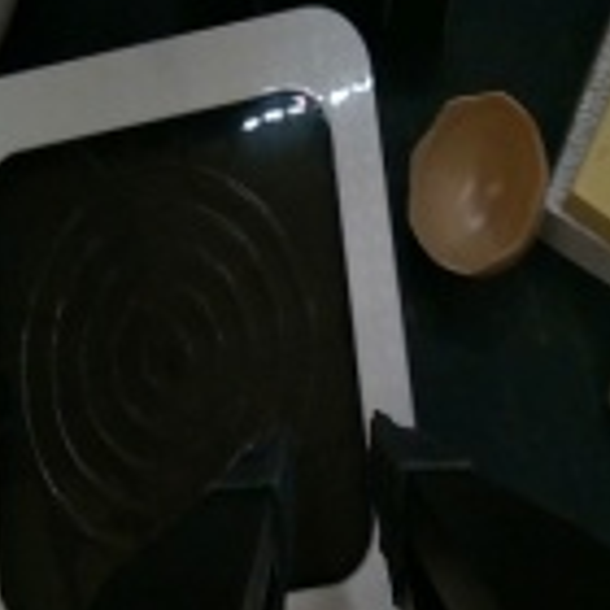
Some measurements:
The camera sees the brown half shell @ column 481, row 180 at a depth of 240 millimeters.
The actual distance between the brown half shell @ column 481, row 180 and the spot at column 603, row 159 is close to 39 millimeters.
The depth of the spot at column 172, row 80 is 234 millimeters.
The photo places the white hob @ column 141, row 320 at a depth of 224 millimeters.
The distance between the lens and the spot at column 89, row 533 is 211 millimeters.
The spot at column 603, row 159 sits 221 millimeters from the camera.
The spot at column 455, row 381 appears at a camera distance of 244 millimeters.
